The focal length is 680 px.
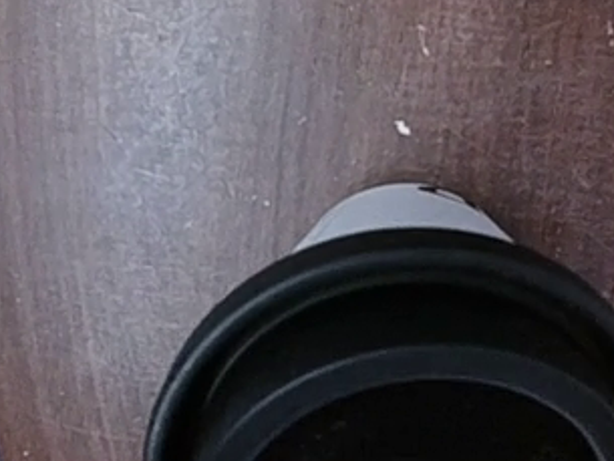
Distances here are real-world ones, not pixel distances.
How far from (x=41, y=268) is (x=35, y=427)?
0.228ft

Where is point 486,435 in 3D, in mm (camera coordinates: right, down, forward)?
(25, 29, 90)

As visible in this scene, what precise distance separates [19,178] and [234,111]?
0.266 feet

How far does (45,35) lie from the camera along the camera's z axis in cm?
20.6

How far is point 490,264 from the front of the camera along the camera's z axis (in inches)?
3.72

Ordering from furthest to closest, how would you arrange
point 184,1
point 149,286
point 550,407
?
point 149,286 > point 184,1 > point 550,407

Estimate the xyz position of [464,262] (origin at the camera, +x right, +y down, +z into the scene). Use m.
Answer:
(0.022, 0.005, 0.094)

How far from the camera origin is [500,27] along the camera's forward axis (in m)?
0.188

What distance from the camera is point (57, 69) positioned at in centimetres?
20.9

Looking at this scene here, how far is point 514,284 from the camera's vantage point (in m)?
0.095

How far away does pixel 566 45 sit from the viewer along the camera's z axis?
0.186 meters

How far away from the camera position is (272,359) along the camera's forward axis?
0.093m

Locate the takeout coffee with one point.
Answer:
(397, 208)

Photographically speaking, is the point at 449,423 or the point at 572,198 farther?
the point at 572,198

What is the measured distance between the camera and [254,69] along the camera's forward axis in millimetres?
201

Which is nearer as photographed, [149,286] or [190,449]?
[190,449]

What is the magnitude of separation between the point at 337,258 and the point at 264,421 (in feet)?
0.081

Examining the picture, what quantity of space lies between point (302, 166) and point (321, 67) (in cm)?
3.0
